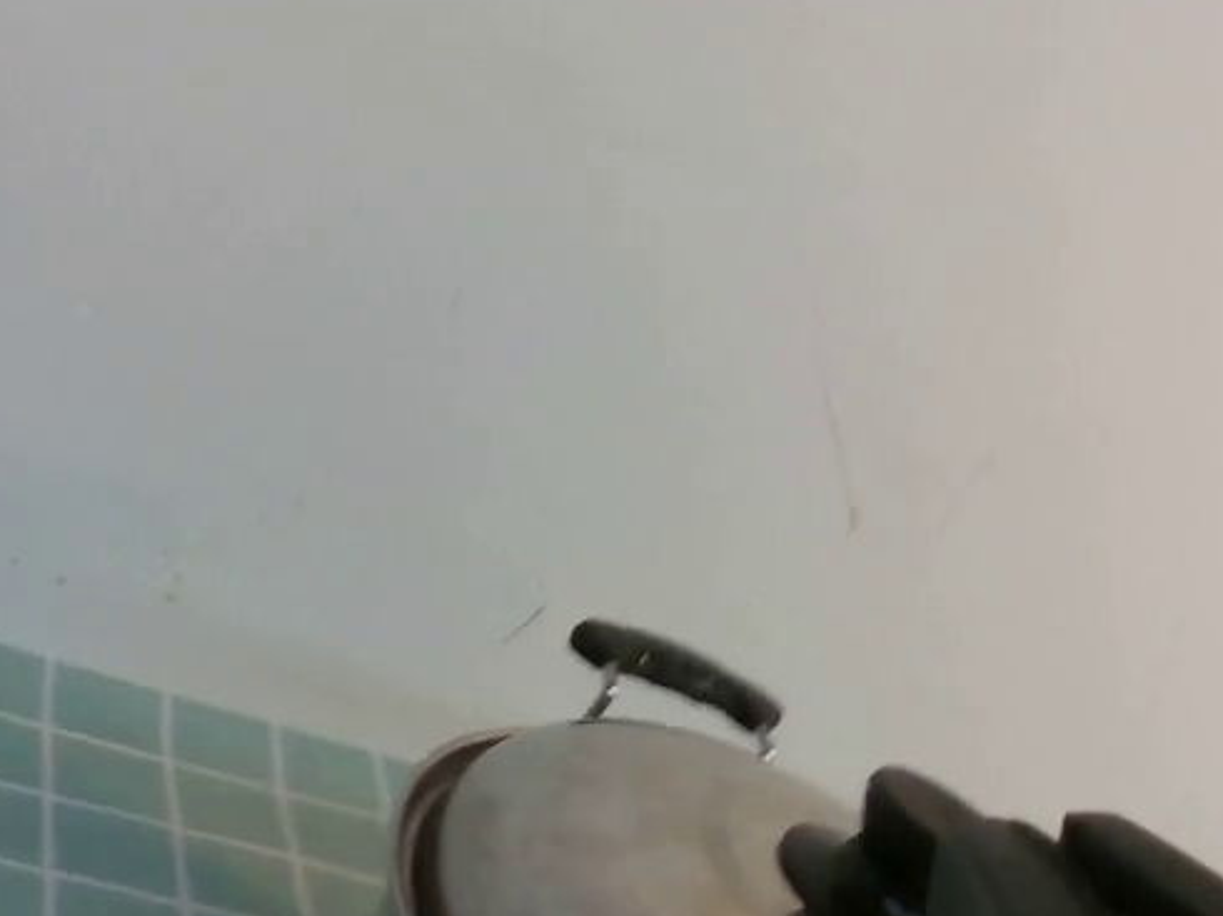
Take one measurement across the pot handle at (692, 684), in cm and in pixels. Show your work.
Physical size ≈ 7.9 cm
Opposite edges: (577, 627), (774, 724)
Apparent size = sqrt((774 - 577)^2 + (724 - 627)^2) = 220 px
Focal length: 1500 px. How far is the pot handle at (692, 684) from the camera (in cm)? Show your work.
Depth = focal length * physical size / apparent size = 1500 * 7.9 / 220 = 53.9 cm
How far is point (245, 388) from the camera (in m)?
0.571
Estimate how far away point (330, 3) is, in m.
0.506
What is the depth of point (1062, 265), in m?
0.599
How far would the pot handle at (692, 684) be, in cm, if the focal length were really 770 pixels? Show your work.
Depth = focal length * physical size / apparent size = 770 * 7.9 / 220 = 27.6 cm
